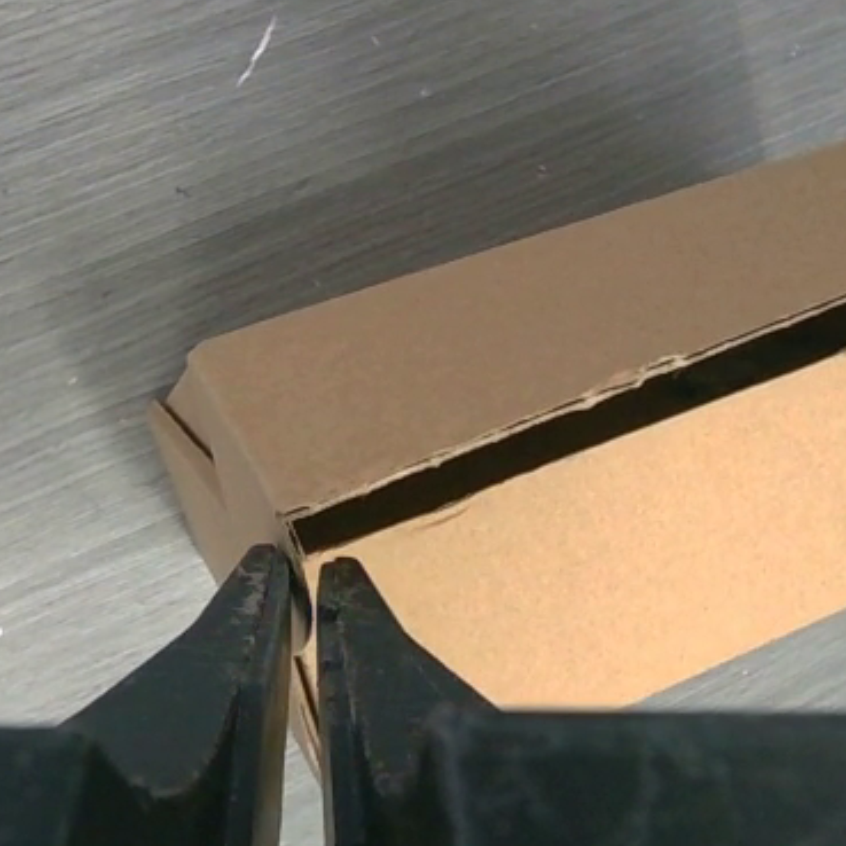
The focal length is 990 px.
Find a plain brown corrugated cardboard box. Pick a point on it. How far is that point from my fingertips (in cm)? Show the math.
Where the fingertips would meet: pixel (299, 565), depth ~ 14.9 cm
Plain brown corrugated cardboard box: pixel (649, 429), depth ~ 19.1 cm
Forward = object depth - fingertip depth = 19.1 - 14.9 = 4.2 cm
Right of the fingertips ~ 6.7 cm
Down from the fingertips ~ -2.1 cm
Total distance = sqrt(forward**2 + right**2 + down**2) = sqrt(4.2**2 + 6.7**2 + (-2.1)**2) = 8.2 cm
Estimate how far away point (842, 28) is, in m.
0.39
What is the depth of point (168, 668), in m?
0.09
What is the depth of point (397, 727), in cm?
7.8
